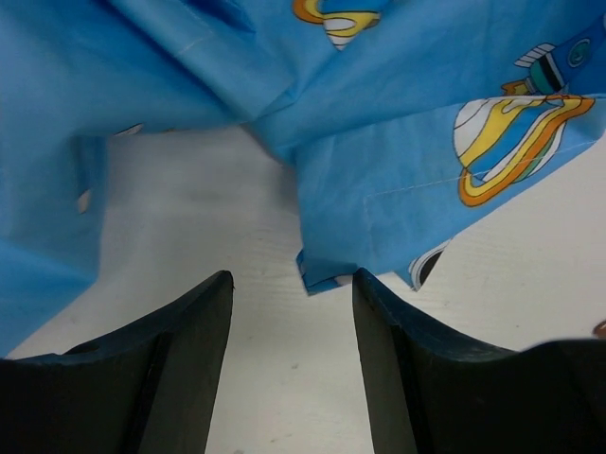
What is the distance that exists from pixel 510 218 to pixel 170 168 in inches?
7.24

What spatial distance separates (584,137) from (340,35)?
4.12 inches

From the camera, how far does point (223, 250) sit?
205mm

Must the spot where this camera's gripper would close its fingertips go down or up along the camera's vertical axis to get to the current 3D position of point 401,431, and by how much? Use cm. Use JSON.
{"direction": "down", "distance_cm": 2.3}

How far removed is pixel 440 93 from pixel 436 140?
42 mm

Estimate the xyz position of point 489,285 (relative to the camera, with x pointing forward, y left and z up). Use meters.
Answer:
(0.219, -0.108, -0.033)

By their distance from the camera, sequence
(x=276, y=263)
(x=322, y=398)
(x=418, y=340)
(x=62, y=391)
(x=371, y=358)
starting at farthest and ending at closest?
1. (x=322, y=398)
2. (x=276, y=263)
3. (x=371, y=358)
4. (x=418, y=340)
5. (x=62, y=391)

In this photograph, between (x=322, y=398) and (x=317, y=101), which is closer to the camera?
(x=317, y=101)

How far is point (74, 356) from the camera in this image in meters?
0.068

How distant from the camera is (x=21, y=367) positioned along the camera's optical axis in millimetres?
41

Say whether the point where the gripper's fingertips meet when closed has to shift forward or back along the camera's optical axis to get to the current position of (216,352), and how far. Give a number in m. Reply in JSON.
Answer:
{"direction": "back", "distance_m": 0.024}

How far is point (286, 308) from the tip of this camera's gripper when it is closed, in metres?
0.075

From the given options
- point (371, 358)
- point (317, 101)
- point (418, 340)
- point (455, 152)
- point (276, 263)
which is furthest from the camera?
point (276, 263)

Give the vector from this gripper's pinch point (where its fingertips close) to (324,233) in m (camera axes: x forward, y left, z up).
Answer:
(0.023, -0.014, 0.018)

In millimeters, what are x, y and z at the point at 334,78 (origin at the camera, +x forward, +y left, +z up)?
(167, -13, 68)

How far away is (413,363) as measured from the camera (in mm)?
69

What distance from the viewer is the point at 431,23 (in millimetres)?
161

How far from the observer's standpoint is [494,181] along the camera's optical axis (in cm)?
14.8

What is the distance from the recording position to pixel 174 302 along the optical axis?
108 millimetres

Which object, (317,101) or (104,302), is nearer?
(317,101)

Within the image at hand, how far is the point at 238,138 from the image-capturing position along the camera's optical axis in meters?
0.185

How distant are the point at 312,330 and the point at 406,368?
155 millimetres

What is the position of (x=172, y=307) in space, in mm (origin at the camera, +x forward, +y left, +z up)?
(103, 37, -22)

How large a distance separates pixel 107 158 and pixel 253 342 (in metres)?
0.130

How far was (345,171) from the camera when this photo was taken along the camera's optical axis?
0.164 meters

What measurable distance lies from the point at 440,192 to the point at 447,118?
29mm
